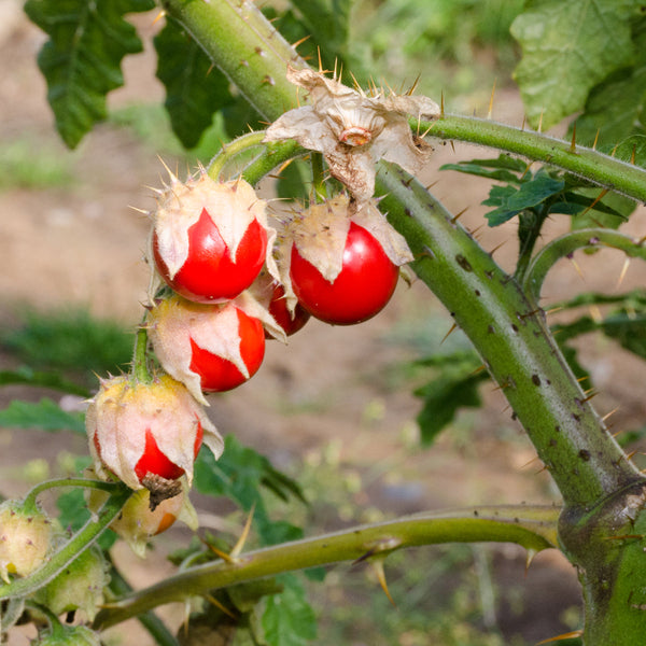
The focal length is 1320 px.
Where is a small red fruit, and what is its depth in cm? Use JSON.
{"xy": [210, 238], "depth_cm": 19.9}
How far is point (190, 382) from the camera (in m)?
0.207
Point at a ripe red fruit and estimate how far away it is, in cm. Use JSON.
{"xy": [215, 262], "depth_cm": 19.8}
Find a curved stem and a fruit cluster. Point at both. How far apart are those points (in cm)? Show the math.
Curved stem: pixel (342, 550), depth ≈ 25.7 cm
Fruit cluster: pixel (232, 314), depth ≈ 20.9 cm
Offset in the image plane ≈ 4.9 cm
Depth offset = 25.7 − 20.9 = 4.8 cm
Straight-line distance = √(offset in the image plane² + depth offset²) = √(4.9² + 4.8²) = 6.9 cm
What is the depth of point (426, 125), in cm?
20.7
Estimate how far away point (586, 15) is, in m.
0.273
